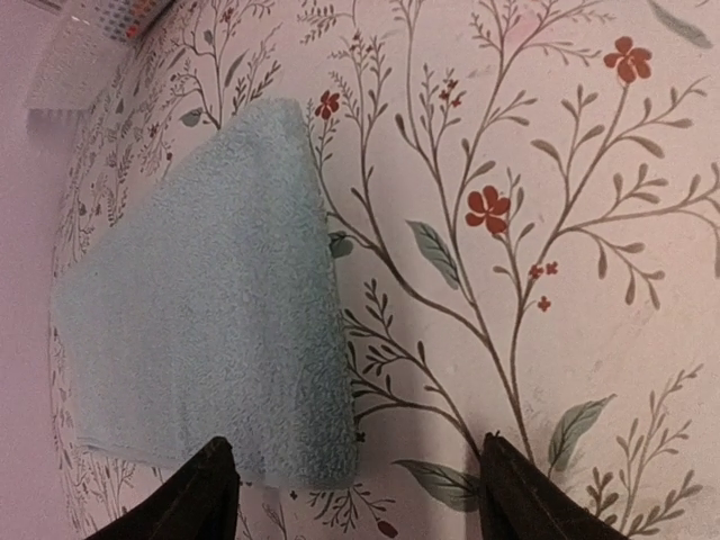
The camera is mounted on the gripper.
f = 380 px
Of the spot at pixel [667, 146] and the spot at pixel [260, 23], the one in front from the camera's view is the spot at pixel [667, 146].
Depth-wise, the spot at pixel [86, 467] exceeds the spot at pixel [576, 15] by 170 mm.
From where the picture was taken, the spot at pixel [641, 80] is about 90 mm away.
